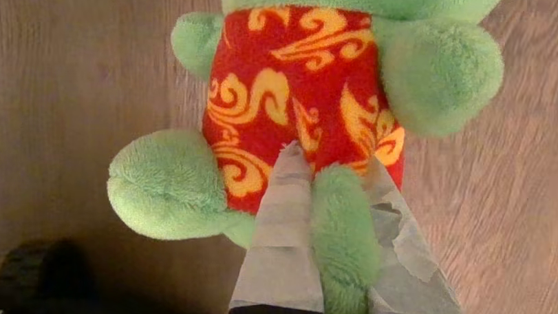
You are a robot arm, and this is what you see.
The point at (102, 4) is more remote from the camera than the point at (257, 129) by 42.6 cm.
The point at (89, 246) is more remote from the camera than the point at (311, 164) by 53.6 cm.
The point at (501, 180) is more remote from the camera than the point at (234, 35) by 48.1 cm.
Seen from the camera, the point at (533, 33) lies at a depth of 55.9 cm.
